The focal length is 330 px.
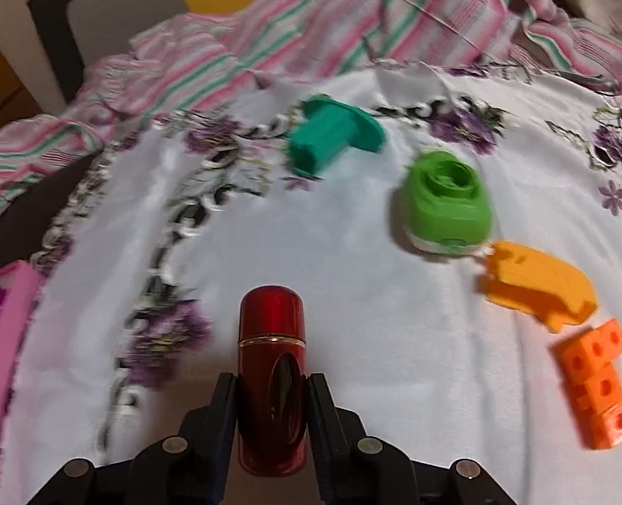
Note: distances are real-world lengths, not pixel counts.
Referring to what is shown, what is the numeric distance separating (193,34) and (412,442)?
702mm

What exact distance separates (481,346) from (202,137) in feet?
0.979

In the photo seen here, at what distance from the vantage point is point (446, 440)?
0.119 metres

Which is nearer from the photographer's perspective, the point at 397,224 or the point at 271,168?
the point at 397,224

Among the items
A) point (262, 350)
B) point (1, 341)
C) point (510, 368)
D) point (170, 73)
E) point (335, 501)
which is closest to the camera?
point (335, 501)

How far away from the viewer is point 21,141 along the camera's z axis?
1.518 feet

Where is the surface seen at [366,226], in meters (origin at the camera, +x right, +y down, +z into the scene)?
(0.035, -0.016, 0.202)

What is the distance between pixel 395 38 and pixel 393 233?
39.9 cm

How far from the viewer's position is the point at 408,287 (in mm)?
172

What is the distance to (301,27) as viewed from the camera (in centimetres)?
48.5

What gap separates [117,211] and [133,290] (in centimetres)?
10.0

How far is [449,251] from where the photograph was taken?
168mm

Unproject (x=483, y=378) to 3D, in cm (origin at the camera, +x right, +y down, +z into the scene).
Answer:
(8.5, 5.7, 13.4)

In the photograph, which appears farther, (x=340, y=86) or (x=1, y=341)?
(x=340, y=86)

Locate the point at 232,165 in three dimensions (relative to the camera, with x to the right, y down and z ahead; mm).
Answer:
(-63, -73, 259)

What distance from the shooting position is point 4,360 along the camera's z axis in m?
0.170

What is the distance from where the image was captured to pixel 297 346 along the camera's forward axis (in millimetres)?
115

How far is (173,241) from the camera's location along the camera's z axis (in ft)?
0.710

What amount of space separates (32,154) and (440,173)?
70.6 cm

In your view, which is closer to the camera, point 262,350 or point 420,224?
point 262,350

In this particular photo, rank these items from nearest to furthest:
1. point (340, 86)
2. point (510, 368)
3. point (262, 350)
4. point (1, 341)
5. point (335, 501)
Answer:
point (335, 501) < point (262, 350) < point (510, 368) < point (1, 341) < point (340, 86)

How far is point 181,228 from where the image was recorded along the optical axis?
0.729 ft

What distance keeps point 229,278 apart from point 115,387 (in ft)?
0.322
